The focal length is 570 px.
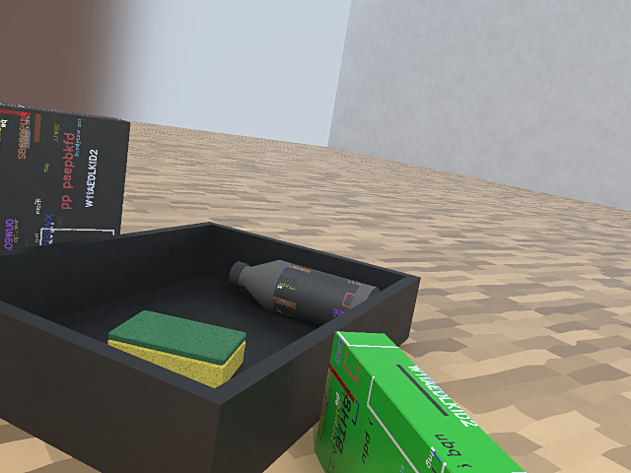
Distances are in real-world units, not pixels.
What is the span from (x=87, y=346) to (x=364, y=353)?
17.1cm

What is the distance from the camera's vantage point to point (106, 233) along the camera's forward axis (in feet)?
2.209

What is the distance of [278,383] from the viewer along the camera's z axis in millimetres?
367

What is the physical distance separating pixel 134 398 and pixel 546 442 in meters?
0.342

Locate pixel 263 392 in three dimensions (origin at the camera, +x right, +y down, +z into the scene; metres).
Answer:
(-0.032, 0.095, 0.350)

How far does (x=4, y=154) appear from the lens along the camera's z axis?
0.591 m

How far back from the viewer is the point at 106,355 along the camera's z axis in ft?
1.115

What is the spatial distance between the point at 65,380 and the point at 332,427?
0.569 ft

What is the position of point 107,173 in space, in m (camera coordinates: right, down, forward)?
(-0.239, -0.072, 0.657)

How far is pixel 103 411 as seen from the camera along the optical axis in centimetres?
34.3

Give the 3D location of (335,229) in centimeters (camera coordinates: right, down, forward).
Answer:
(4.6, -1.7, 131.5)

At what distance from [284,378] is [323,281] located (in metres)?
0.268

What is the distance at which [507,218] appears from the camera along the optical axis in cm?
210.8

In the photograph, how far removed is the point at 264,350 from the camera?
0.566 m

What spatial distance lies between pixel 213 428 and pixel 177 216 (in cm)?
90.0

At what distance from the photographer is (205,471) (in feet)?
1.030

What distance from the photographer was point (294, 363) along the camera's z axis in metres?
0.383

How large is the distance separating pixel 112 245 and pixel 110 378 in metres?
0.297
